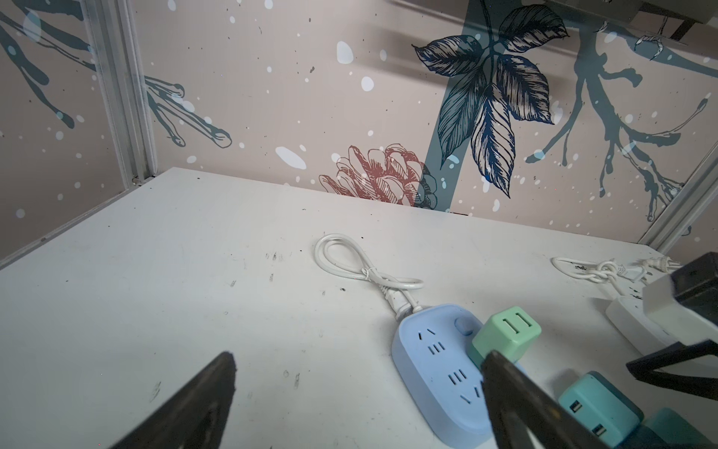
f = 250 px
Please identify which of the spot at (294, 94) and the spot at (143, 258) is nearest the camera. the spot at (143, 258)
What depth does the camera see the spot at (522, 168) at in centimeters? 57.1 cm
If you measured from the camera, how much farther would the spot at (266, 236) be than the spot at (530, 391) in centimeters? 28.7 cm
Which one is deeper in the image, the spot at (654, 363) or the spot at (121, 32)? the spot at (121, 32)
